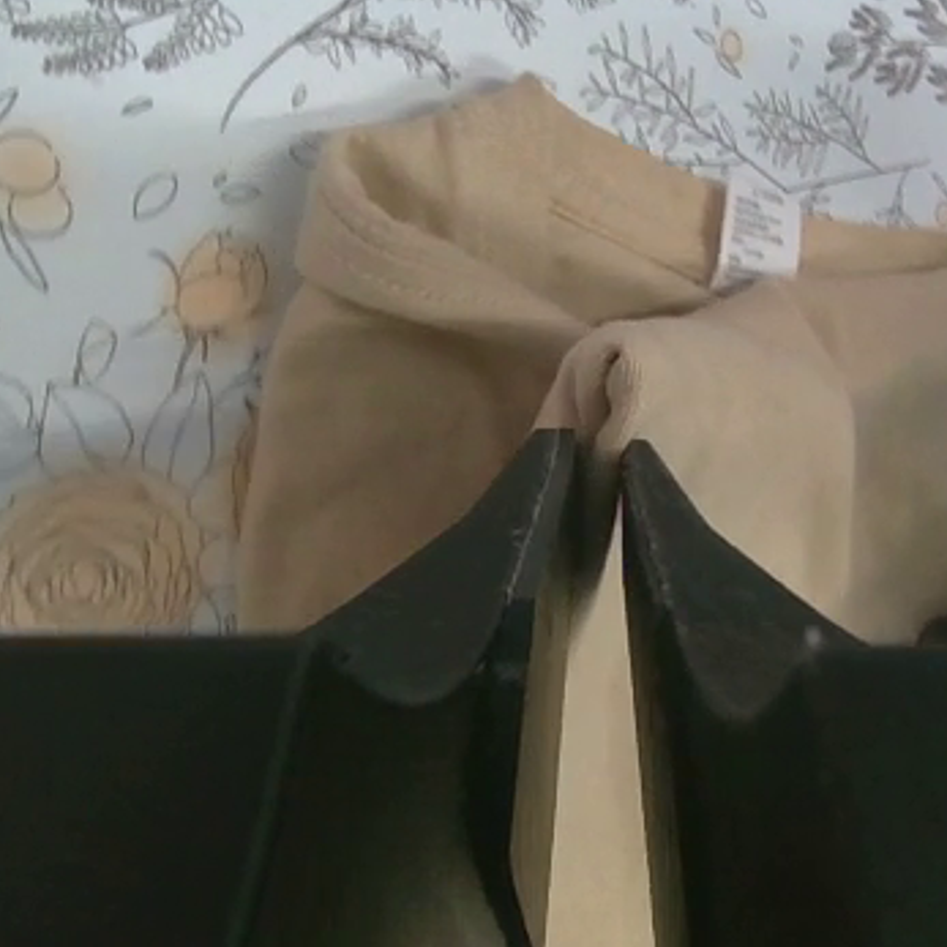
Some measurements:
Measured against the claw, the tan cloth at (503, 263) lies left.
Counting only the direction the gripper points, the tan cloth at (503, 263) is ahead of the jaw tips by 7 centimetres.
